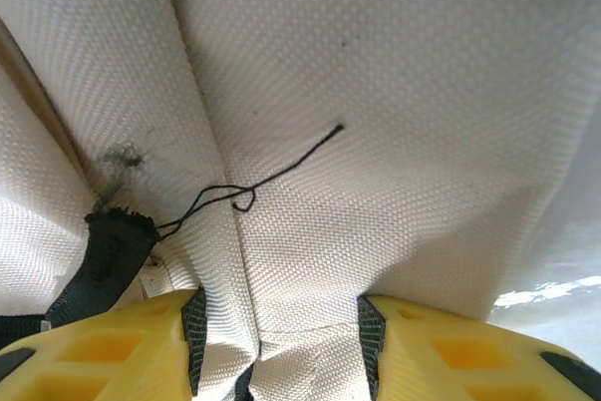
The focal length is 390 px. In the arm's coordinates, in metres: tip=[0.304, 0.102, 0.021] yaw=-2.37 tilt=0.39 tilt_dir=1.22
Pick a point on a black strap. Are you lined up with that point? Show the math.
Black strap: at (124, 237)
Going straight down, the gripper lands at: (285, 308)
Gap right in the image ≈ -0.023 m
Gap up in the image ≈ 0.034 m
Image right, in the arm's axes = (cos(yaw), sin(yaw)) = (cos(-2.37), sin(-2.37)) = (-0.717, -0.697)
Image up, in the arm's axes = (-sin(yaw), cos(yaw)) = (0.697, -0.717)
Move = gap right · image right + gap up · image up = -0.023 · (-0.717, -0.697) + 0.034 · (0.697, -0.717) = (0.040, -0.008) m
Goal = tip + move = (0.304, 0.102) + (0.040, -0.008) = (0.344, 0.094) m
Distance to move = √(0.040² + (-0.008)²) = 0.041 m
Lined up (within 0.02 m)? 0.041 ≥ 0.02, so no
